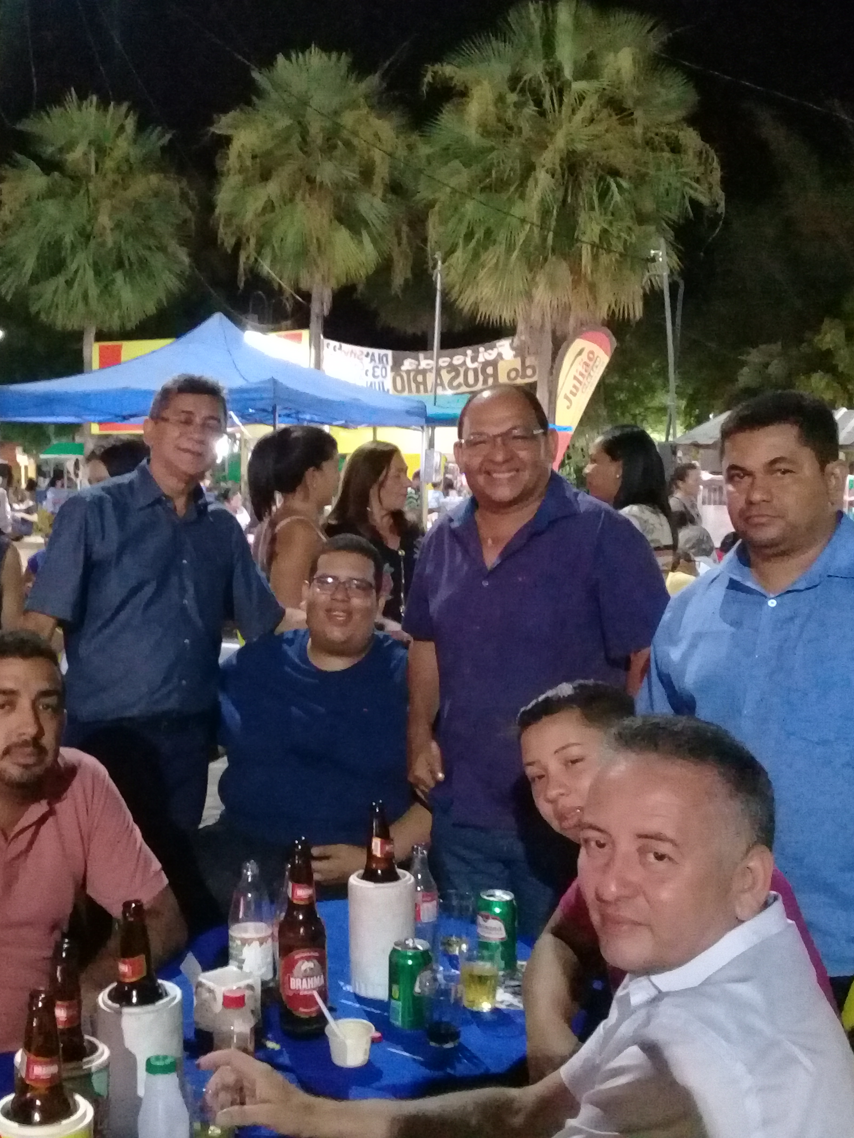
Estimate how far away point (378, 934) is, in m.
2.159
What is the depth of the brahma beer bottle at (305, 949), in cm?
205.5
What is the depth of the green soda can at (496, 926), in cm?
226.5
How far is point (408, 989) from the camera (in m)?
2.057
